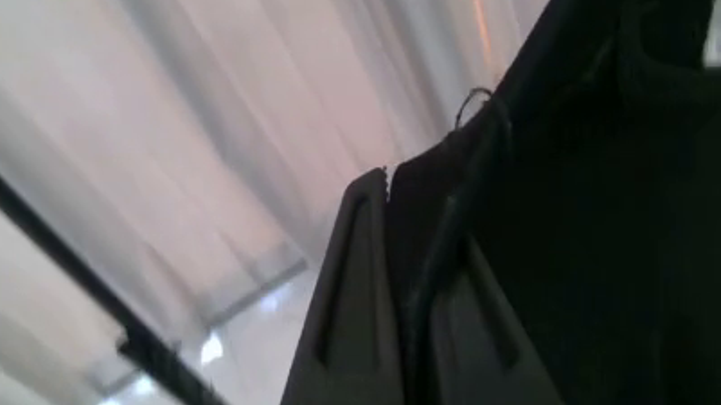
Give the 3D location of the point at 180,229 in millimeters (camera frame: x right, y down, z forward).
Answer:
(-388, 59, 1255)

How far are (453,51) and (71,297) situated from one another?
3.186ft

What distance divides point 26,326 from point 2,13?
0.652 meters

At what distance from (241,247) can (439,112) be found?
1.818ft

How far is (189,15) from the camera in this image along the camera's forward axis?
102.7cm

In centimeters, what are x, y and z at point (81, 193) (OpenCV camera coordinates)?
(-54.2, -1.7, 112.2)

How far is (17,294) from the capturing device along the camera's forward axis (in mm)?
1160

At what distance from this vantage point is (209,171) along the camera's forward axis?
1.206 m

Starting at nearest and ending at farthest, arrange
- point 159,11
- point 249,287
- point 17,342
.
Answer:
point 159,11 < point 17,342 < point 249,287

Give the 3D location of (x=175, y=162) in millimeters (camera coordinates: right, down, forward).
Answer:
(-371, -79, 1163)

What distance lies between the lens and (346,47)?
3.829 feet

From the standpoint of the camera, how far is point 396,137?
4.450 feet

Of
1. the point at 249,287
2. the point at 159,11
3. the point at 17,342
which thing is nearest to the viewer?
the point at 159,11

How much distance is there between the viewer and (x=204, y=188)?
122.0 centimetres

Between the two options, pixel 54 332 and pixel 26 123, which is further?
pixel 54 332

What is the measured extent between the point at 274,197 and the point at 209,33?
0.394 metres

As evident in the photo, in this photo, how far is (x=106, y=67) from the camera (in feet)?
3.334

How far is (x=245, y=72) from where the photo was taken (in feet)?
3.683

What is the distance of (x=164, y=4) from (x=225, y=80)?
0.573ft

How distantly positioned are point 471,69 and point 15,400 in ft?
4.153

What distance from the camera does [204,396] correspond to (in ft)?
2.177

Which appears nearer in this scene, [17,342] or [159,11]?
[159,11]

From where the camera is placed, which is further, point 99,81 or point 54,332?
point 54,332
